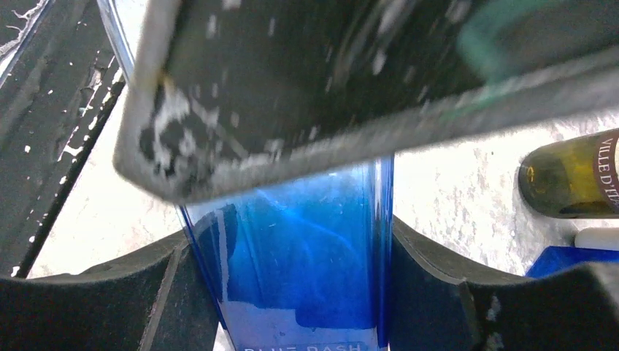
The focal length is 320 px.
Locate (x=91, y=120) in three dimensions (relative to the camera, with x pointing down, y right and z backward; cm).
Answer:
(-3.8, -15.8, -22.1)

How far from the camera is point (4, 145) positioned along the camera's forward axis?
0.671ft

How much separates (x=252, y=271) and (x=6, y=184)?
0.699ft

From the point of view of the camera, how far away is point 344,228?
8.4 centimetres

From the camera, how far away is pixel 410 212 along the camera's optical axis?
27.7 centimetres

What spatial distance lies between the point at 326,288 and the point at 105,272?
0.057 m

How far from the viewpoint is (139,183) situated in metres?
0.047

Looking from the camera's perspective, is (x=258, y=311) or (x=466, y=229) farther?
(x=466, y=229)

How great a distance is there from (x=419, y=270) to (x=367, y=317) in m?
0.031

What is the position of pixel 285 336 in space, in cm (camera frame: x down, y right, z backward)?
(5.3, -1.0, -10.3)

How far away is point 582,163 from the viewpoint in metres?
0.255

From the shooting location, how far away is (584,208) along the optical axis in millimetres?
268

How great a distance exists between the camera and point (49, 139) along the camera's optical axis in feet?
0.696

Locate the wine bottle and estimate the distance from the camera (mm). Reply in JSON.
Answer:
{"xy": [568, 177], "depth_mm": 266}

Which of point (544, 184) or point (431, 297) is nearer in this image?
point (431, 297)

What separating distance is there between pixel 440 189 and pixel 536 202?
10.0 centimetres

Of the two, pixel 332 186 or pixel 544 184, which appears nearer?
pixel 332 186

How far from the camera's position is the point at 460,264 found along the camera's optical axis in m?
0.080
